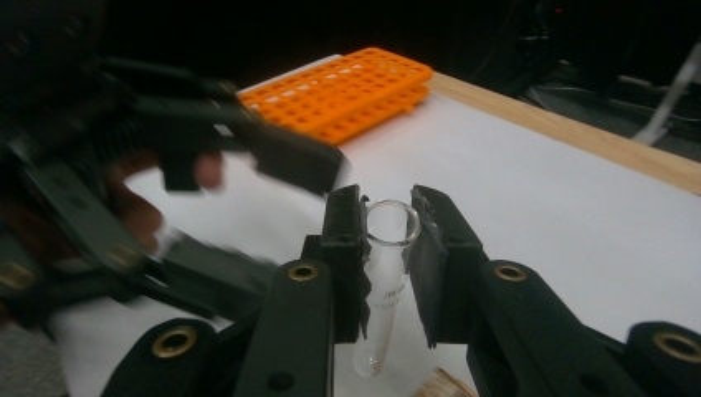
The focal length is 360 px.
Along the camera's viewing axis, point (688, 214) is 12.7 inches out.
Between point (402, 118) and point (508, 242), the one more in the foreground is point (508, 242).
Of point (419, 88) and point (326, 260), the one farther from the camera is point (419, 88).
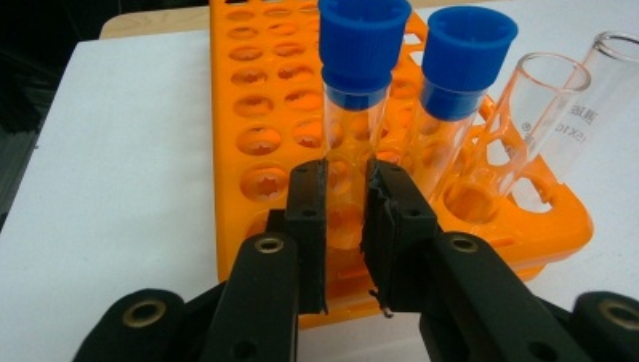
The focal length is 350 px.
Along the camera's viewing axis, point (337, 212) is 3.4 inches out.
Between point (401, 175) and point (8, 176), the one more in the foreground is point (401, 175).
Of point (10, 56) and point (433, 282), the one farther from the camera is point (10, 56).
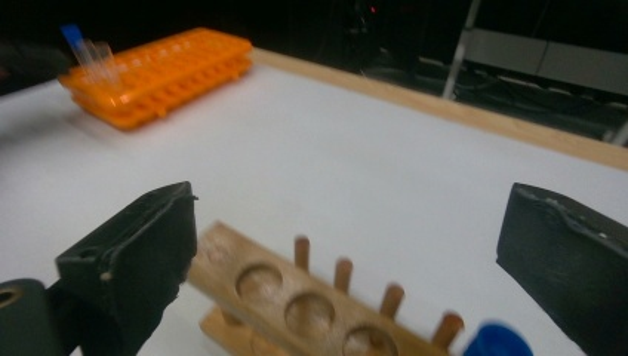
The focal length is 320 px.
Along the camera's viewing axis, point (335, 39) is 63.2 inches out.
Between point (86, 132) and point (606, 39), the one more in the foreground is point (86, 132).
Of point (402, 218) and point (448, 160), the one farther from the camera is point (448, 160).
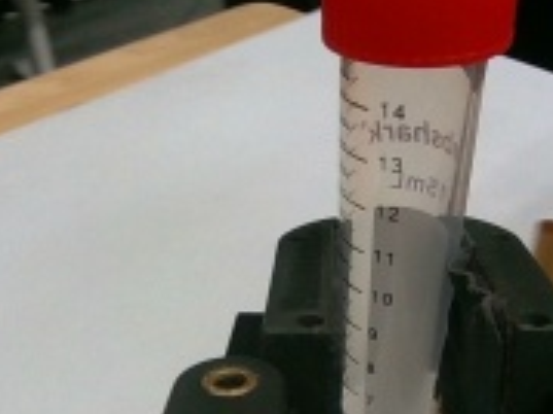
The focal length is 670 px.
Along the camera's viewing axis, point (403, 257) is 3.0 inches out.
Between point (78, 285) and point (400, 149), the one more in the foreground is point (400, 149).
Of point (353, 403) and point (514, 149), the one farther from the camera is point (514, 149).
